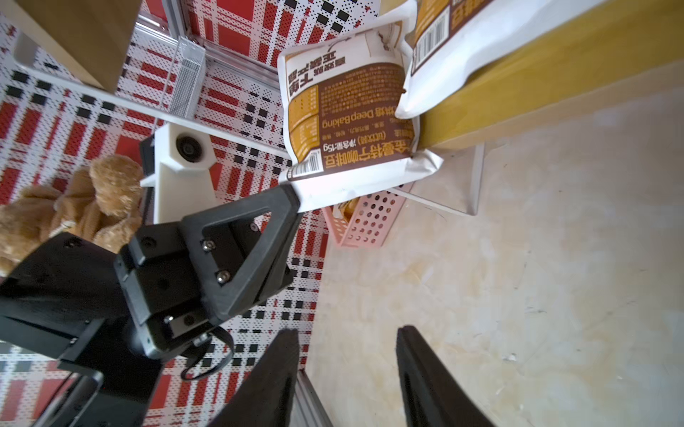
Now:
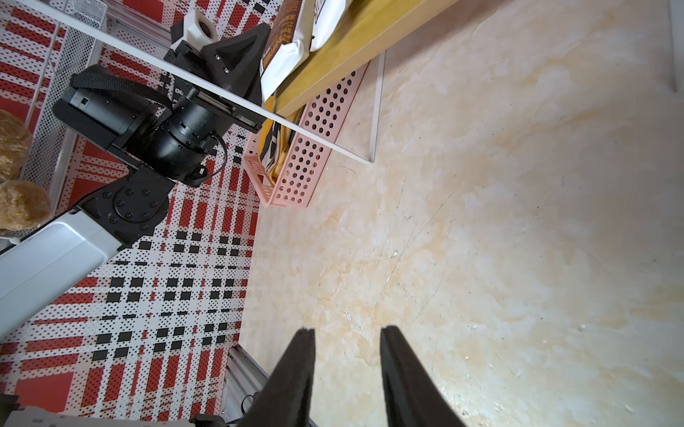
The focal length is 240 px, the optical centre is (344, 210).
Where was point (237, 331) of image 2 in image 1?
[305, 354]
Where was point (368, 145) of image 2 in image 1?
[469, 187]
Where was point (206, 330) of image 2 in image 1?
hidden
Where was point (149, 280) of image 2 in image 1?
hidden
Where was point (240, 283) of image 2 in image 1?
[309, 305]
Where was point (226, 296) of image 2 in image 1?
[295, 317]
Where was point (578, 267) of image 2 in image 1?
out of view
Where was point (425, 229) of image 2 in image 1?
[571, 342]
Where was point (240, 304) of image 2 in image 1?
[308, 327]
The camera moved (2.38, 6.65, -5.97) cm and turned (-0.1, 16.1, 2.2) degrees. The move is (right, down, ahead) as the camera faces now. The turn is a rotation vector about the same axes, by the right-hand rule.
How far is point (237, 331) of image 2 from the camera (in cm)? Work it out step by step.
Match in image 1: (305, 354)
Lens distortion: small, but non-square pixels can throw off triangulation
Depth by eye ≈ 69.7 cm
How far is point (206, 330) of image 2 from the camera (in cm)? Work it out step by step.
Match in image 1: hidden, so can't triangulate
Depth by eye ≈ 64.3 cm
